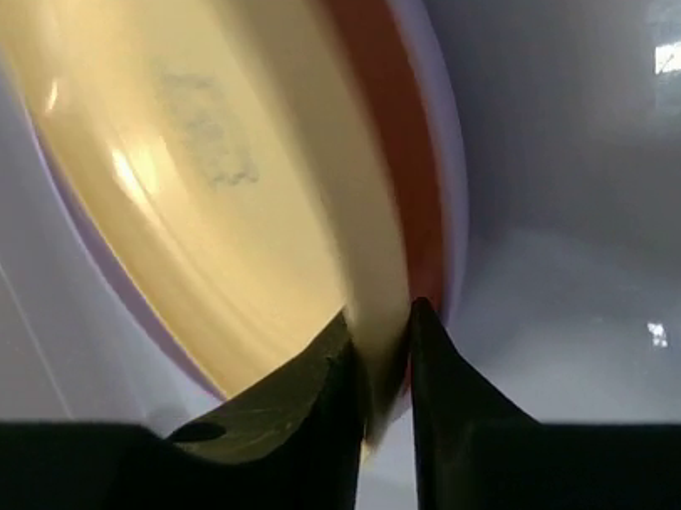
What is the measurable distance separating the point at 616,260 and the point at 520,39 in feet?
0.173

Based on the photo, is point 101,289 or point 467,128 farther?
point 101,289

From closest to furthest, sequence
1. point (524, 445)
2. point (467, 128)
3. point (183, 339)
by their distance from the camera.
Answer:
1. point (524, 445)
2. point (467, 128)
3. point (183, 339)

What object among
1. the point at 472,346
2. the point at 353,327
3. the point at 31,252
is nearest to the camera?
the point at 353,327

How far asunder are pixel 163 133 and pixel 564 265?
0.126 meters

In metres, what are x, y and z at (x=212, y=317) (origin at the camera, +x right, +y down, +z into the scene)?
(-0.042, 0.021, 0.227)

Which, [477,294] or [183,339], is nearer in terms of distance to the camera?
[477,294]

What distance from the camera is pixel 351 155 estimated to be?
117 mm

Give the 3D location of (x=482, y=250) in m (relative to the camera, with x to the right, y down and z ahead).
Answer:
(0.036, -0.001, 0.165)

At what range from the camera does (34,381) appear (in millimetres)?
344

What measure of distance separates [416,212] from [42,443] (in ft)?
0.332

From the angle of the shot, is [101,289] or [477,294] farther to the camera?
[101,289]

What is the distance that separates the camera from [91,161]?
234 millimetres

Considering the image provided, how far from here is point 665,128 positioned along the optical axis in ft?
0.395

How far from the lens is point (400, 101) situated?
0.401 feet

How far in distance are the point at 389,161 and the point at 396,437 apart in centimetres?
13.1

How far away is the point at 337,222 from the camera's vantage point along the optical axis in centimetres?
11.9

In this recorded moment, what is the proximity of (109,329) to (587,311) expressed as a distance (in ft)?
0.876

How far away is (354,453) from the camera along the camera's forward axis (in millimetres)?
122

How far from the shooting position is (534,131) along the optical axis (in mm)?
141

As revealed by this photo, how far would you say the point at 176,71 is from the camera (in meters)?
0.185

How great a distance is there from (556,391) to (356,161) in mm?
89

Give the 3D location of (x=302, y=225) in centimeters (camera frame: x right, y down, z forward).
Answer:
(-1.0, -0.8, 17.6)
